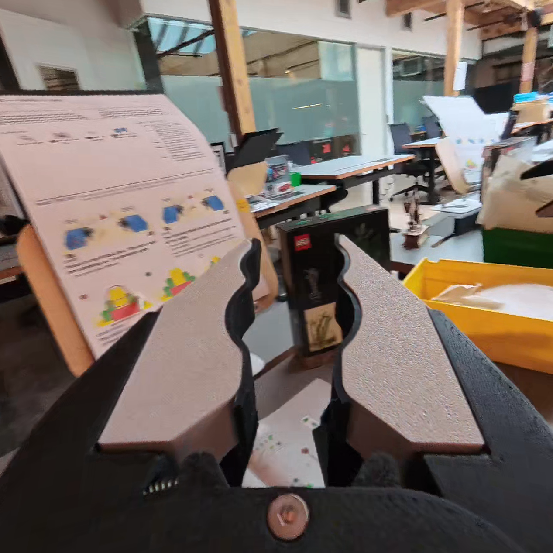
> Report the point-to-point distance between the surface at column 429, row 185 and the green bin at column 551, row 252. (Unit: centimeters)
431.3
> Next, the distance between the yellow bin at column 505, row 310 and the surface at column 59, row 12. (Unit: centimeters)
491.0
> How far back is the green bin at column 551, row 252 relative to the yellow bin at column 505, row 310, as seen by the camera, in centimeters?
18.8
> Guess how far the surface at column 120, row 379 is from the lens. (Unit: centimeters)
7.8
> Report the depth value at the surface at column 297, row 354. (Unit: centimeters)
68.7
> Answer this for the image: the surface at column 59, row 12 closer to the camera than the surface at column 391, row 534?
No.
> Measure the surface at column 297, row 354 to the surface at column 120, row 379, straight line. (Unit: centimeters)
62.7
